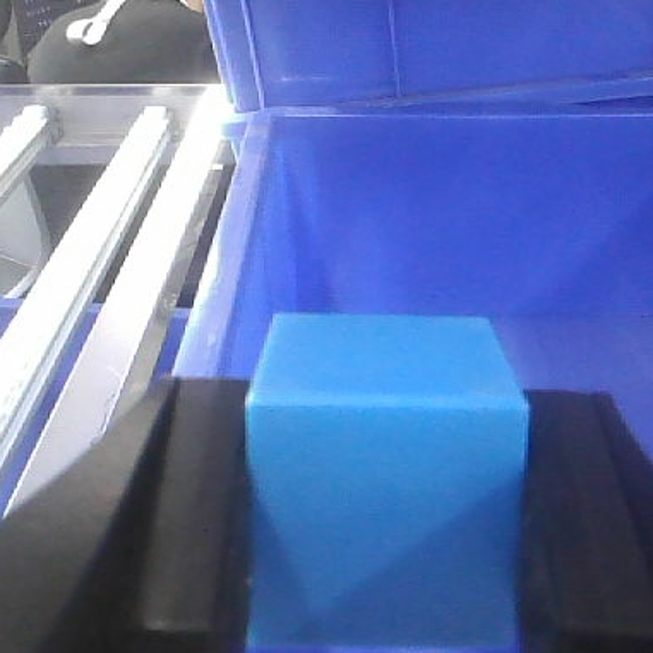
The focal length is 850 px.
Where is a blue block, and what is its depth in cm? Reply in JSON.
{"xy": [389, 420], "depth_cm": 10.1}
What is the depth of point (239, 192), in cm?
48.6
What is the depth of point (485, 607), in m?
0.109
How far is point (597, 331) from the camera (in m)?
0.638
